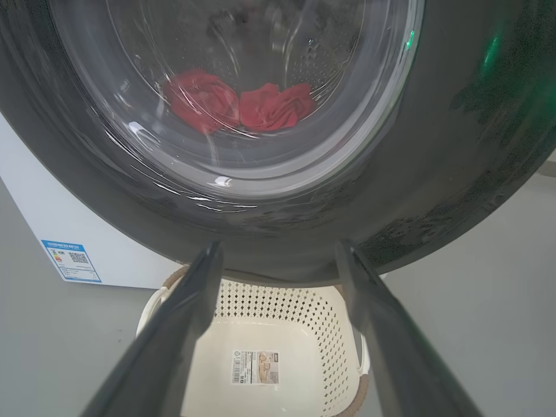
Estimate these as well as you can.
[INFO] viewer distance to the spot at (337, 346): 45 cm.
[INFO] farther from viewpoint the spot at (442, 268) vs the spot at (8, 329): The spot at (442, 268).
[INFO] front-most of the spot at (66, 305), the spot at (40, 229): The spot at (40, 229).
